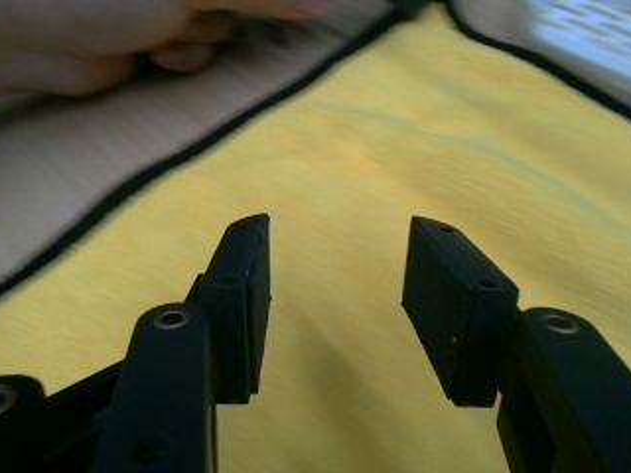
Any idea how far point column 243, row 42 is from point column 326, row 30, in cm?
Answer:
5 cm
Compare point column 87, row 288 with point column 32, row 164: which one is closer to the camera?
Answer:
point column 87, row 288
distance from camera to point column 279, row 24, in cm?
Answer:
25 cm
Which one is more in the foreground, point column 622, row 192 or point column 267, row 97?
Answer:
point column 622, row 192
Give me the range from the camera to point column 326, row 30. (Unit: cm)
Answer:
25 cm
